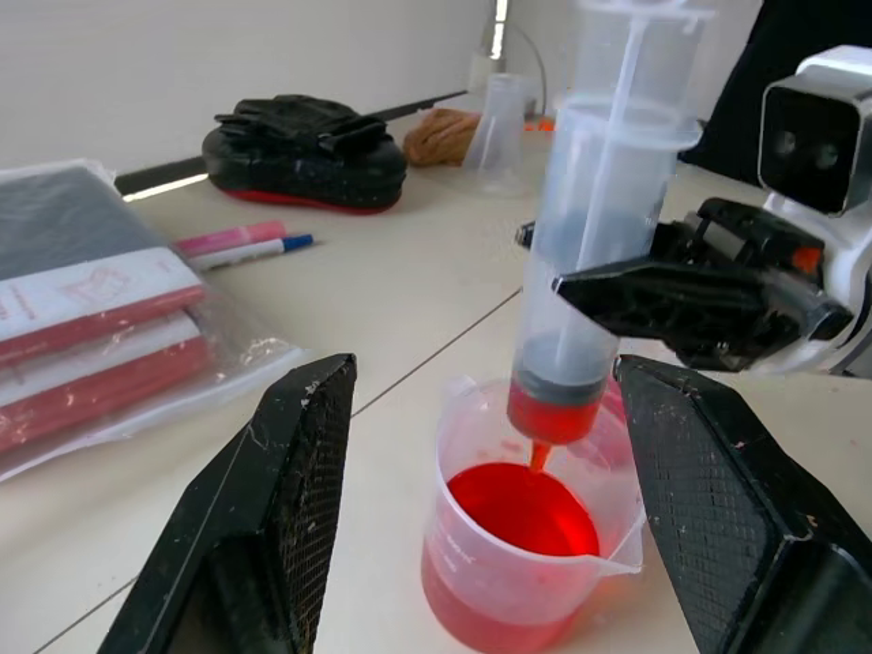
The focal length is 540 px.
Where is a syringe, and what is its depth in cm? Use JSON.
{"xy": [624, 123], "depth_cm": 15.3}
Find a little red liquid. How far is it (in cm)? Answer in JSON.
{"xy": [525, 507], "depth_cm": 27.8}
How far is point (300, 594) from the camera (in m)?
0.07
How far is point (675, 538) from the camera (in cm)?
8.0
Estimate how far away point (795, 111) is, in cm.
17.8
